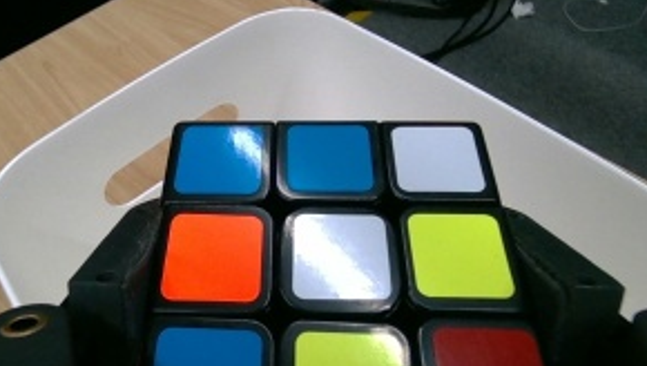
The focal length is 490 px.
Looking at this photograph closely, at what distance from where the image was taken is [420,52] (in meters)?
1.473

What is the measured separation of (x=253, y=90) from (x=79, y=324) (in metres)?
0.208

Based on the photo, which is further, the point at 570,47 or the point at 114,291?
the point at 570,47

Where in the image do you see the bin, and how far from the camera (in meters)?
(65,186), 0.205 meters

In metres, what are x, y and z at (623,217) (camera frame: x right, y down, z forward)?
(0.109, 0.013, 0.186)

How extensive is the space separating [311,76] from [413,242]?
19.7cm

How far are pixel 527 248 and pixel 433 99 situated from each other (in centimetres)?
14.8

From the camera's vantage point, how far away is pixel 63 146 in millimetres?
195

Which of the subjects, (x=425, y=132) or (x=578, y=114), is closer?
(x=425, y=132)

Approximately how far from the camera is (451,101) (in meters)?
0.215

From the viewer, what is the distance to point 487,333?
7.1 cm

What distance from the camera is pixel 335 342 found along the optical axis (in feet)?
0.227

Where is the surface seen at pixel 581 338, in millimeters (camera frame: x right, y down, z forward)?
(37, 23, 72)

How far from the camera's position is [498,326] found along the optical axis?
2.84 inches

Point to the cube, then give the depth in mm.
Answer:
(335, 284), 75 mm

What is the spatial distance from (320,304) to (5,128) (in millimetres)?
429

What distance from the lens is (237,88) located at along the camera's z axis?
253 millimetres

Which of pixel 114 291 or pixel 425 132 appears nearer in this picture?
pixel 114 291

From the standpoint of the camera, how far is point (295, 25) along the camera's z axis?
0.804 feet
